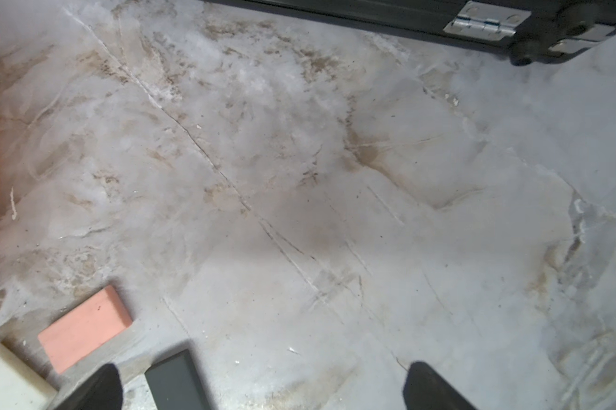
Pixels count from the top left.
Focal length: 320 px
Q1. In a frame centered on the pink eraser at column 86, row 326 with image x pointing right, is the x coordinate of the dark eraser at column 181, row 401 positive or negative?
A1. Positive.

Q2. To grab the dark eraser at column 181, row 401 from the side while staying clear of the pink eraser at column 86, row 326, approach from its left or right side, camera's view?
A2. Right.

